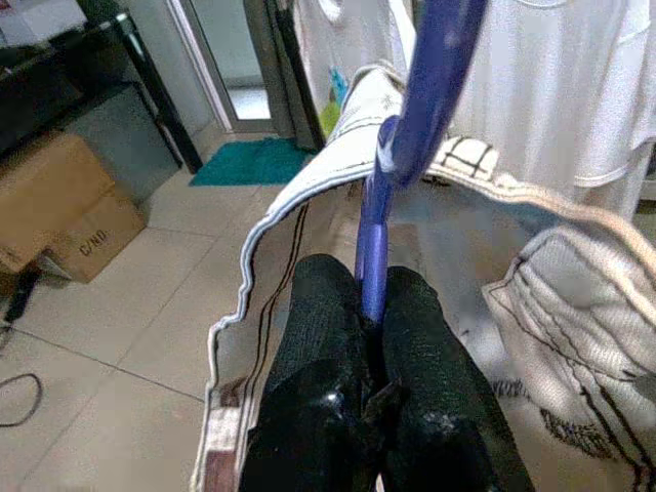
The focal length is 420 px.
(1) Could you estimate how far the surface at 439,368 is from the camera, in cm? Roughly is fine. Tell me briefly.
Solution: From the viewpoint of this photo, the surface at 439,368 is 6 cm away.
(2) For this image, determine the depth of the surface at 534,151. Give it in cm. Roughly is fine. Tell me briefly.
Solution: In camera coordinates, the surface at 534,151 has a depth of 63 cm.
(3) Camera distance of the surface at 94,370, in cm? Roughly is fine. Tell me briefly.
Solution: Along the camera's viewing axis, the surface at 94,370 is 108 cm out.
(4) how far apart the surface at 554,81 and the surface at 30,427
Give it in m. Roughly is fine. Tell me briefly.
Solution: As the crow flies, the surface at 554,81 to the surface at 30,427 is 1.32 m.
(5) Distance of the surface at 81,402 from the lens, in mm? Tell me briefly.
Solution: The estimated depth of the surface at 81,402 from the camera is 1022 mm.
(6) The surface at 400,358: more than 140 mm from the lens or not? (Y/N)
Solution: N
